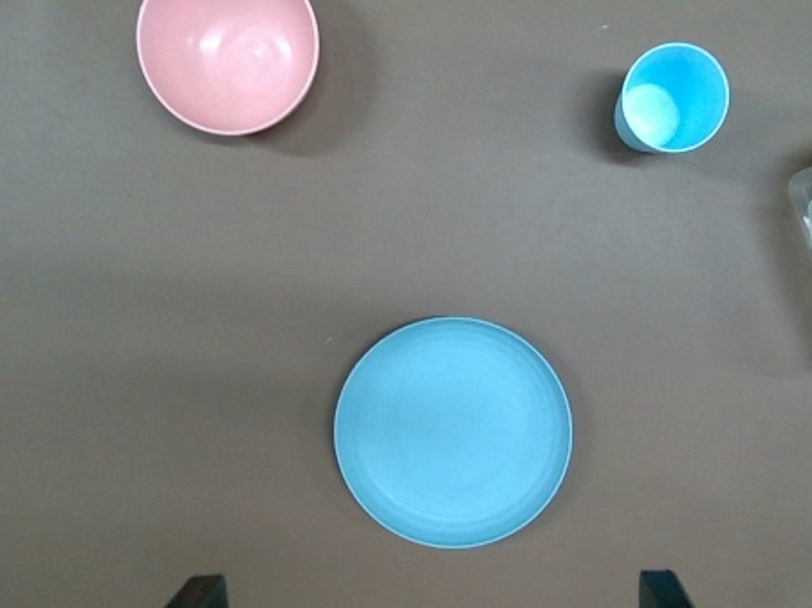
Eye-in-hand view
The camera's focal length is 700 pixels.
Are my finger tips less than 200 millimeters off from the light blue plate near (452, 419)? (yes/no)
No
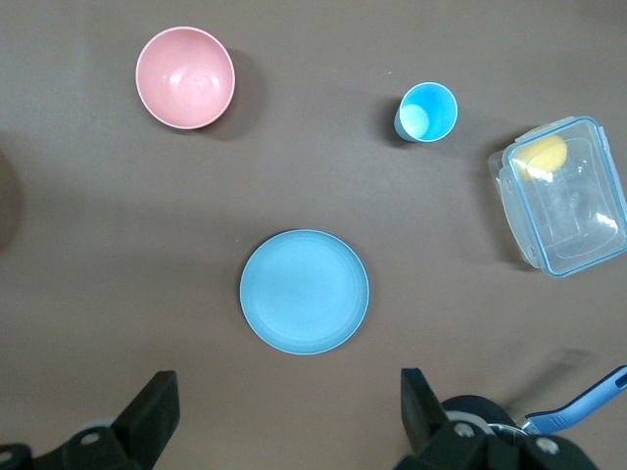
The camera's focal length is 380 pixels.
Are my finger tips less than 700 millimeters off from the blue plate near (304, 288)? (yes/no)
Yes
